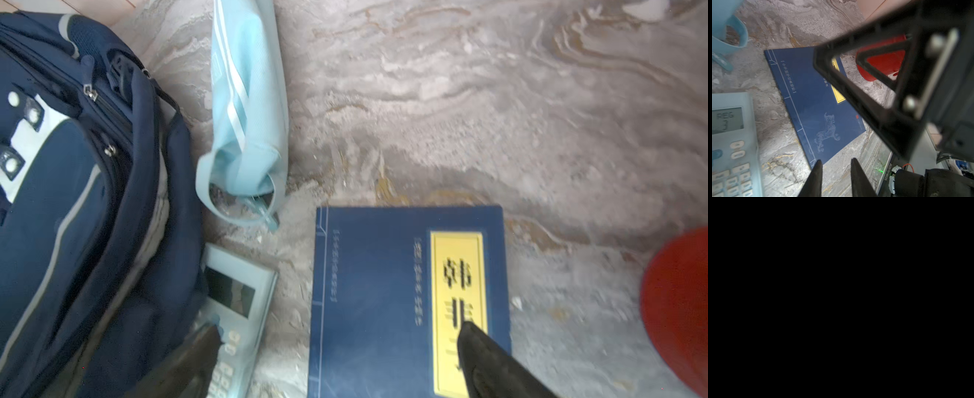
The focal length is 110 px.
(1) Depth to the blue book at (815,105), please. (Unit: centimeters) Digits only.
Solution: 18.6
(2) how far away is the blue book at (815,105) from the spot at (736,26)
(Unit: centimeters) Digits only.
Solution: 12.9
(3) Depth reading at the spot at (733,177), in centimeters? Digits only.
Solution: 10.4
